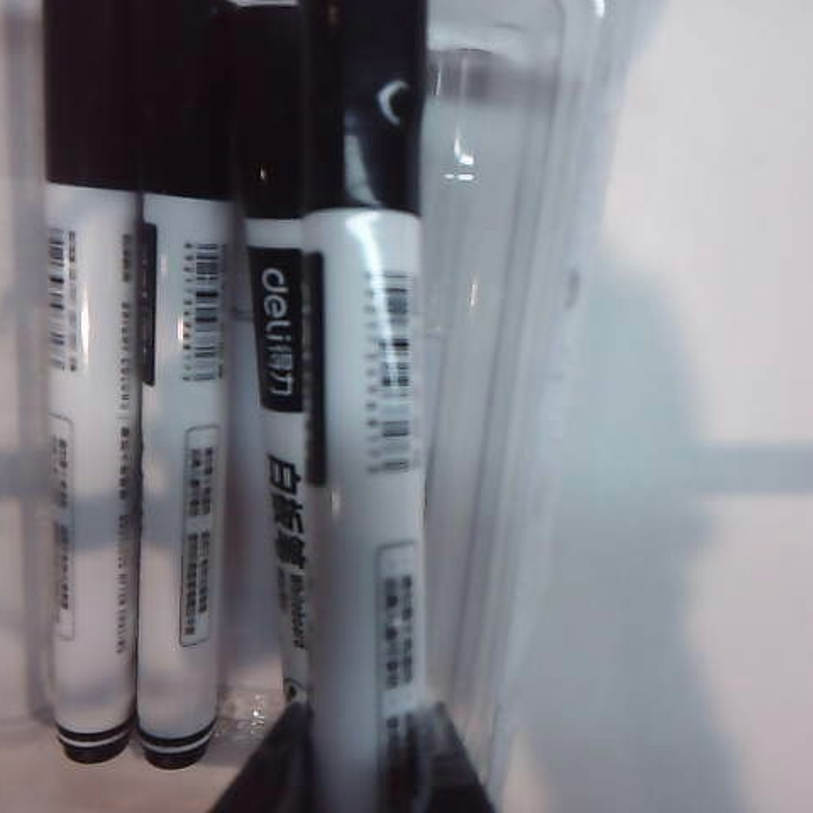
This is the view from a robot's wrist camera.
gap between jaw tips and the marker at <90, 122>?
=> About 9.8 centimetres.
